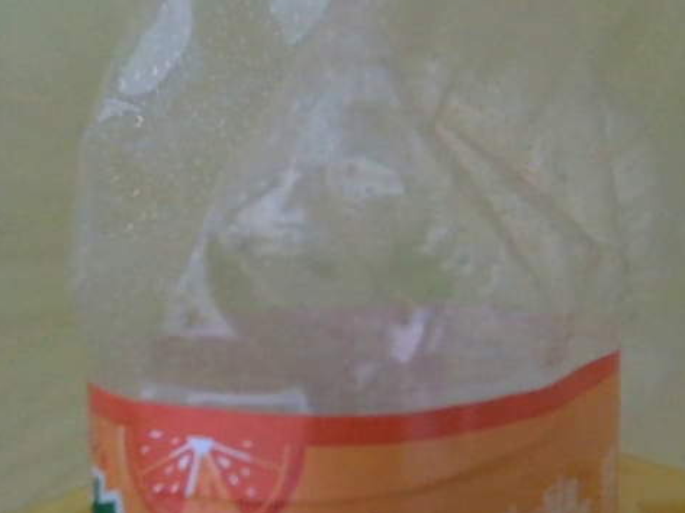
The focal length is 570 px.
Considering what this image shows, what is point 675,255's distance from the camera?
0.238m

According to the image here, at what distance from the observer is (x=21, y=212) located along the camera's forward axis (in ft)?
1.065

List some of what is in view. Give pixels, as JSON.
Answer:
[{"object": "orange-labelled bottle", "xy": [362, 344]}]

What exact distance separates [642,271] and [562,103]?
8.3 centimetres

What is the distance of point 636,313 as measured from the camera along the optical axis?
243 millimetres

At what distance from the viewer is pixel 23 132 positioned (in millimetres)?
320

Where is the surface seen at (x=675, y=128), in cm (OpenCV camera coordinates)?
(14.3, -5.5, 23.1)

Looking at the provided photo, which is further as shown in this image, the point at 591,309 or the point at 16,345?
the point at 16,345

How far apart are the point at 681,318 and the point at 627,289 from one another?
1.08 inches

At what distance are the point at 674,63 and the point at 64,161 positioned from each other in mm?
303

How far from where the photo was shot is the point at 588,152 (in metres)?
0.238

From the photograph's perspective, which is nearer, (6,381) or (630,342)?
(630,342)

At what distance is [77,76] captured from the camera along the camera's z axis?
307mm

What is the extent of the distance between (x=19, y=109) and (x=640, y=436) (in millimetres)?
358

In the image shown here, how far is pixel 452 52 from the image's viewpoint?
235mm

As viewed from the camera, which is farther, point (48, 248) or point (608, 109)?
point (48, 248)

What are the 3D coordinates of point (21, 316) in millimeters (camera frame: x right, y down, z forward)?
(-179, 34, 330)

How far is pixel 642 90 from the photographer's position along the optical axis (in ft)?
0.762
